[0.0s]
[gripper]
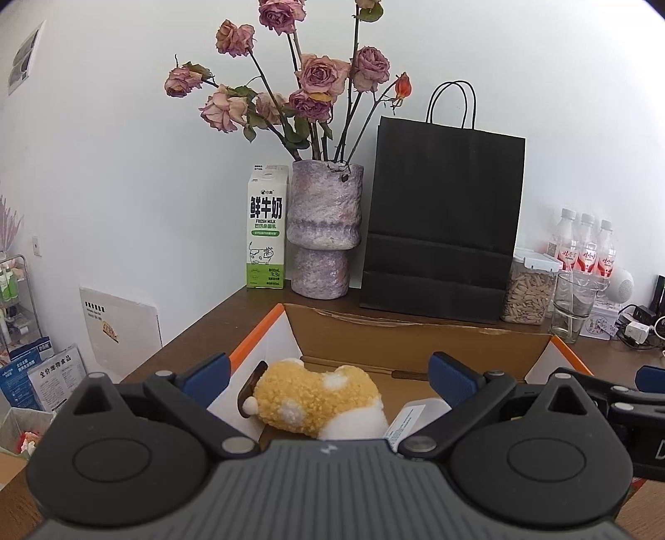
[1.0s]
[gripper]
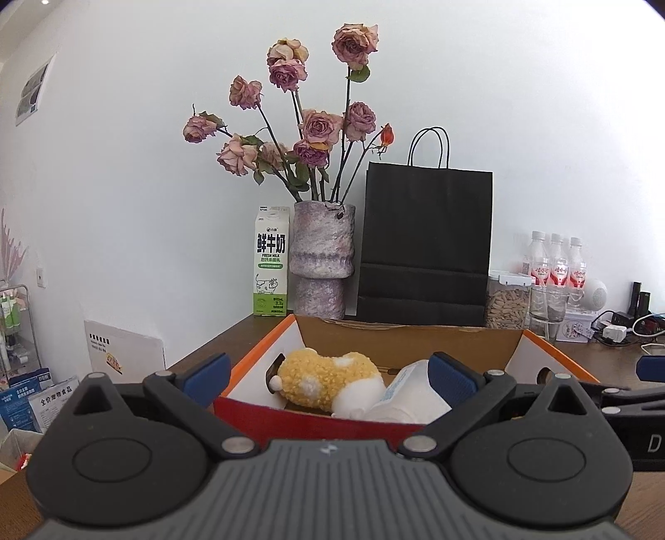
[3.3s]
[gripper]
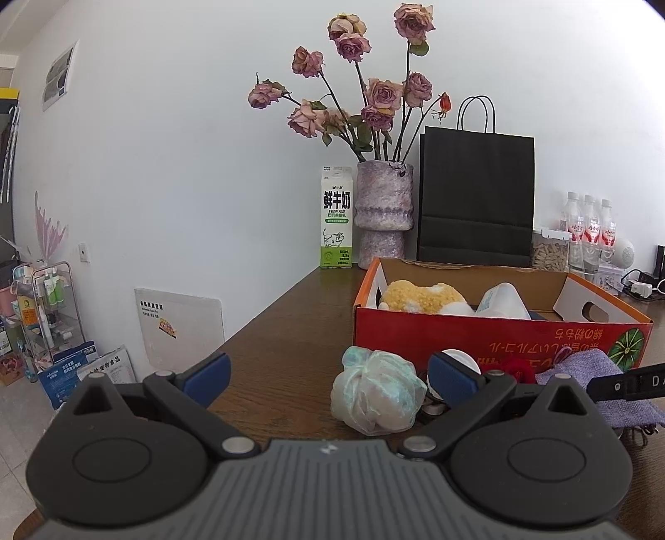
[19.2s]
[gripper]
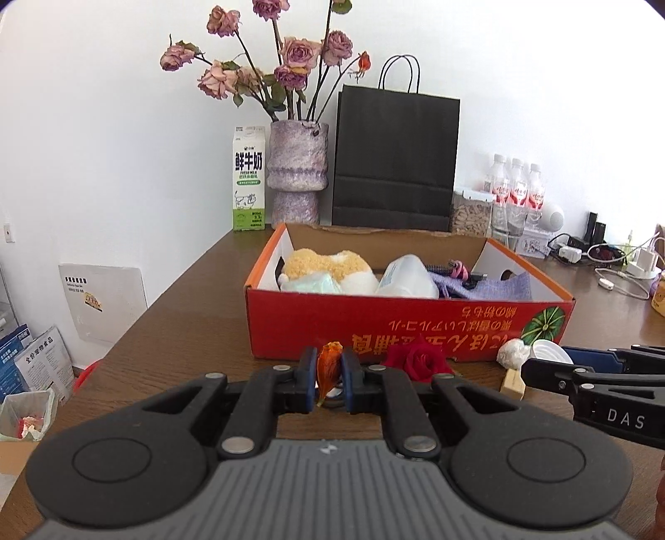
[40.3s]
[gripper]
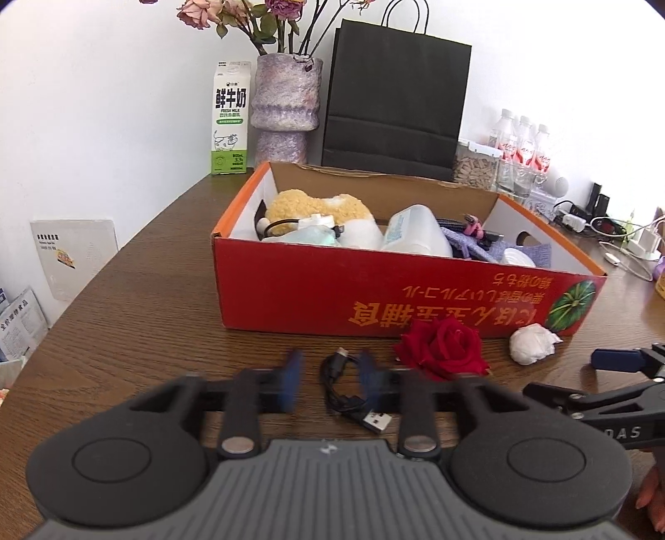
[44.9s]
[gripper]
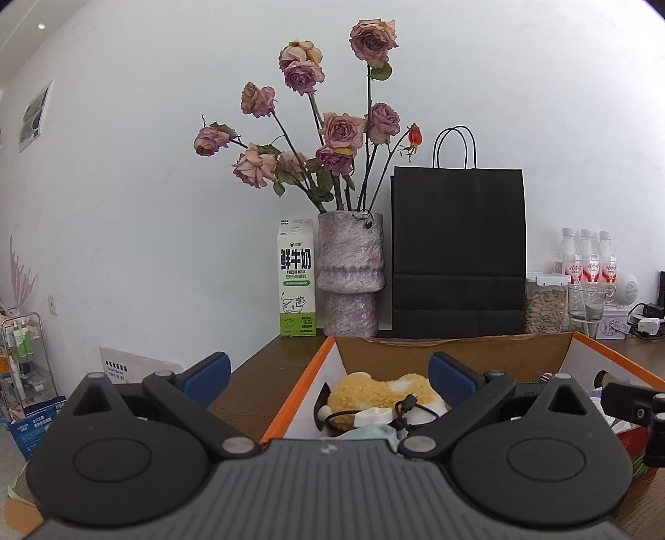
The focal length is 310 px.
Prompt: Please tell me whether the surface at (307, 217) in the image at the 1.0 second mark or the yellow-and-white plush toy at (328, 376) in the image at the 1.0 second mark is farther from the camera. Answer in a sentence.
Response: Comparing the yellow-and-white plush toy at (328, 376) in the image at the 1.0 second mark and the surface at (307, 217) in the image at the 1.0 second mark, the more distant object is the surface at (307, 217) in the image at the 1.0 second mark.

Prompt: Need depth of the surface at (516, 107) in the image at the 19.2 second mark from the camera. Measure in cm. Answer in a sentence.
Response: Relative to the camera, the surface at (516, 107) in the image at the 19.2 second mark sits at a depth of 62.5 cm.

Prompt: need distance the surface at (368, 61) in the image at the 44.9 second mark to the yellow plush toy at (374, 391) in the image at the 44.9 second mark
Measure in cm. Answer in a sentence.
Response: The distance from the surface at (368, 61) in the image at the 44.9 second mark to the yellow plush toy at (374, 391) in the image at the 44.9 second mark is 44.8 cm.

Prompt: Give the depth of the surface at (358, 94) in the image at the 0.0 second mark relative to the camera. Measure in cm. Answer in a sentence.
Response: The surface at (358, 94) in the image at the 0.0 second mark appears at a camera distance of 41.8 cm.

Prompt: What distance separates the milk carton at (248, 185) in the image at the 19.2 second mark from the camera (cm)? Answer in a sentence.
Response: The photo places the milk carton at (248, 185) in the image at the 19.2 second mark at a depth of 64.3 cm.

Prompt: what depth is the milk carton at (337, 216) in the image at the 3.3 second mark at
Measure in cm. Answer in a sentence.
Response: In camera coordinates, the milk carton at (337, 216) in the image at the 3.3 second mark has a depth of 69.2 cm.

